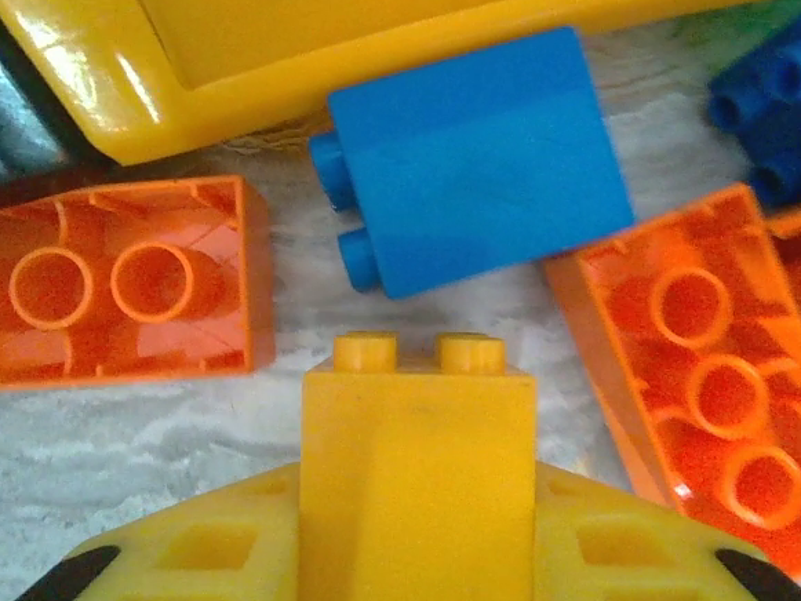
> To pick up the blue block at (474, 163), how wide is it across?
3.1 cm
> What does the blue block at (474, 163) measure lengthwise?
4.3 cm
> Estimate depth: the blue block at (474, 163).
7.8 cm
